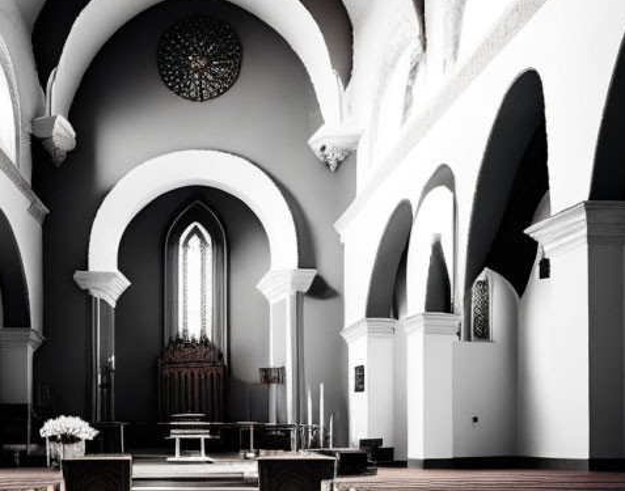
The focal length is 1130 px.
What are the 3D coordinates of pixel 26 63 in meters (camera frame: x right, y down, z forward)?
(-4.19, -2.67, 16.29)

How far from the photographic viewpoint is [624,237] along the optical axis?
823 cm

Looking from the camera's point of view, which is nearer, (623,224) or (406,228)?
(623,224)

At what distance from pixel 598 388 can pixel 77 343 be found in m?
11.1

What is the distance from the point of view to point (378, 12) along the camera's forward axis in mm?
15326

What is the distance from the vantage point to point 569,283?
332 inches

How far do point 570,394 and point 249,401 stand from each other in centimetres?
1130

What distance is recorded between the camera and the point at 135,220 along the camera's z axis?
19.9 meters

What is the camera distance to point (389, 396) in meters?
16.1

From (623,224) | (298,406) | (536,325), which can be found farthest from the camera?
(298,406)

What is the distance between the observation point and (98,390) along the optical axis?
57.4 feet

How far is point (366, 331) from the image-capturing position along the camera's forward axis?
52.9 ft

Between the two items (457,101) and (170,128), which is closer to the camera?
(457,101)

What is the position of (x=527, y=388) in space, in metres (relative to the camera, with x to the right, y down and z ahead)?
(2.71, 1.80, 14.39)

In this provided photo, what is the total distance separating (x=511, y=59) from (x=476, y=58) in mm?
987

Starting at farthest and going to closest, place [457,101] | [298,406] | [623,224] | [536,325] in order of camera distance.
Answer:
1. [298,406]
2. [536,325]
3. [457,101]
4. [623,224]

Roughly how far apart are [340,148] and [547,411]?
5.49 metres

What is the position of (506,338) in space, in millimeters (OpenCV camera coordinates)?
(2515, 1206, 14782)

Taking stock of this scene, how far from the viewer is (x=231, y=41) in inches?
728

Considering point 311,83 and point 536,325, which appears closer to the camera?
point 536,325

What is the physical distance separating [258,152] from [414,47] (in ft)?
15.9

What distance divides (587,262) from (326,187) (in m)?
10.2

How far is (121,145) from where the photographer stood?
18.1 meters
